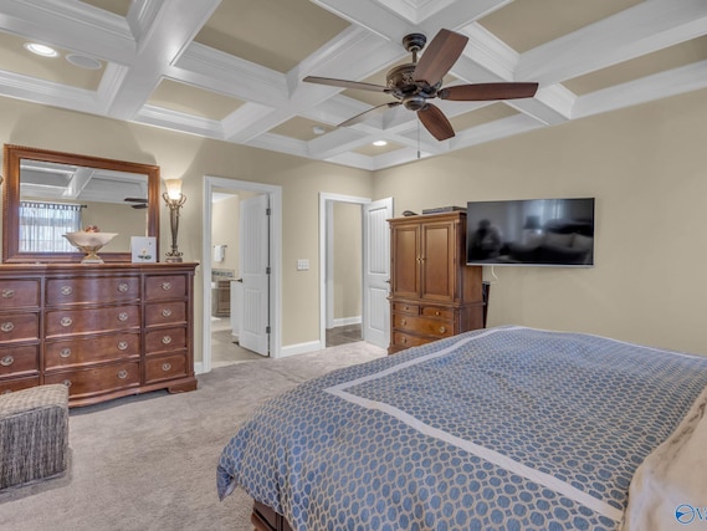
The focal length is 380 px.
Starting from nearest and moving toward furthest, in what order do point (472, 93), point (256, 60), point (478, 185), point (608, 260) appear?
point (472, 93) → point (256, 60) → point (608, 260) → point (478, 185)

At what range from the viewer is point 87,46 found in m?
2.45

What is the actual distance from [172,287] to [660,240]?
4.38 m

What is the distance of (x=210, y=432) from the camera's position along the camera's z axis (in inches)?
111

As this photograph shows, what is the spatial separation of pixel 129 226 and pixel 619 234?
184 inches

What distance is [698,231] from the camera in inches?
120

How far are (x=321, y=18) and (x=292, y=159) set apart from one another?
2.67 meters

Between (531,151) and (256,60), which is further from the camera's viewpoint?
(531,151)

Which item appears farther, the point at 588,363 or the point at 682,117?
the point at 682,117

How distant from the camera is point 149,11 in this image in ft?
7.33

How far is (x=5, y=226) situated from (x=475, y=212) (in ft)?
14.2

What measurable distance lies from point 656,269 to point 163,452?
412 cm

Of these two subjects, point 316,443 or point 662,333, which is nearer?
point 316,443

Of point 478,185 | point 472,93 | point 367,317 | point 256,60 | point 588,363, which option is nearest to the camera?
point 588,363

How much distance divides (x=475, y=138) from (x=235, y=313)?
449 cm

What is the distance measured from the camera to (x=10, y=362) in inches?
112

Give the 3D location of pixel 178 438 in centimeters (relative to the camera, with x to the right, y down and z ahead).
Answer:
(-126, 124, 271)

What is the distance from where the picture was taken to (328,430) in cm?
122

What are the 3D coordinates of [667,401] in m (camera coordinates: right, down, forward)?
(1.10, 0.48, 1.33)

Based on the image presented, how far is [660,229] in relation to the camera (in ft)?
10.6

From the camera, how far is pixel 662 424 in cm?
115

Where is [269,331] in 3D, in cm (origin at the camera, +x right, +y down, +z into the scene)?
(-111, 87, 496)

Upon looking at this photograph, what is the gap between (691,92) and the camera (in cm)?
306
